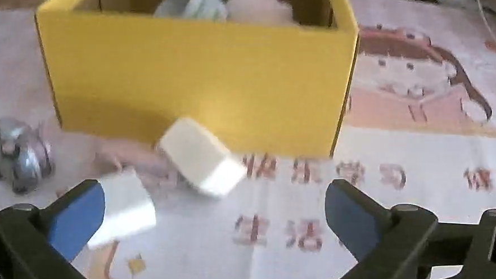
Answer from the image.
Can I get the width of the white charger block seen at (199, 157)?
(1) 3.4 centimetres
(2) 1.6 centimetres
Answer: 1
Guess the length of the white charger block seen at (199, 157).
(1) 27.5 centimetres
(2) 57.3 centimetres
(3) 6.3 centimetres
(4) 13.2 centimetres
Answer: 3
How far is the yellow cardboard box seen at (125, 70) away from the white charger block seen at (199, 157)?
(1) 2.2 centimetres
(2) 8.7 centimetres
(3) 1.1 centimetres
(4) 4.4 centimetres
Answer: 2
